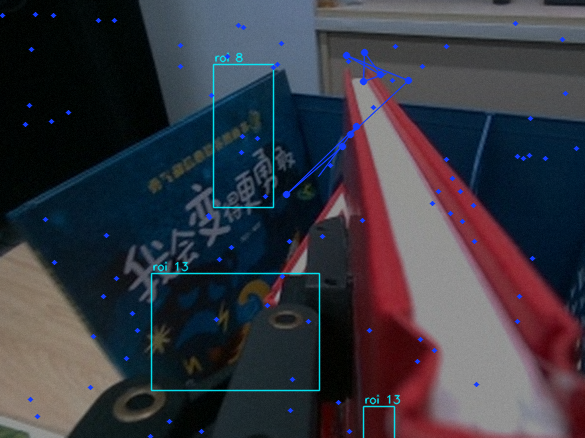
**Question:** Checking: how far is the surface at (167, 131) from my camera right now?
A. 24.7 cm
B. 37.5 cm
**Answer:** A

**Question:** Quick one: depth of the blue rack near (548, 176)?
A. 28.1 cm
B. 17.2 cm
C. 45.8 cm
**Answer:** A

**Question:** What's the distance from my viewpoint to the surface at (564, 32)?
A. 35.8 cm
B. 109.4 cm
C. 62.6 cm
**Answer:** B

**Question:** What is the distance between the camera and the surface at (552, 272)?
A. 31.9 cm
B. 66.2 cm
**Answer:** A

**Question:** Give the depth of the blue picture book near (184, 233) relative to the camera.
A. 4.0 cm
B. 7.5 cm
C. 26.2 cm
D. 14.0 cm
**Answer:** C

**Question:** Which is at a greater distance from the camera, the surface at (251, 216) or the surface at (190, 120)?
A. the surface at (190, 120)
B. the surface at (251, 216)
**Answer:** B

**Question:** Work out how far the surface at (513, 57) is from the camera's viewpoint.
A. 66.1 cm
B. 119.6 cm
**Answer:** B

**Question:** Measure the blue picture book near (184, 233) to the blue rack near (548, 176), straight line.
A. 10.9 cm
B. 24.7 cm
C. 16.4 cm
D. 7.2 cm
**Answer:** B

